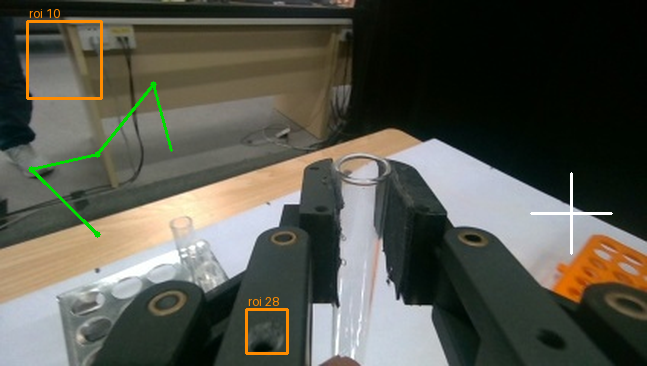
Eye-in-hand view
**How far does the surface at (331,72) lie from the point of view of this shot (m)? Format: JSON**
{"result_m": 1.87}

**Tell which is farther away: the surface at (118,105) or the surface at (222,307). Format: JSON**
{"result": "surface at (118,105)"}

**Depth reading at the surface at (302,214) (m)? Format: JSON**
{"result_m": 0.08}

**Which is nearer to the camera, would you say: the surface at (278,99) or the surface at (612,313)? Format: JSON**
{"result": "surface at (612,313)"}

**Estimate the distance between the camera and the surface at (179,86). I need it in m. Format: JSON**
{"result_m": 1.45}

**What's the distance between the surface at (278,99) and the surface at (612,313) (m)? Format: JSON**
{"result_m": 2.41}

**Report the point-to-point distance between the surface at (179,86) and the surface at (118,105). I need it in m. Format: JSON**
{"result_m": 0.26}

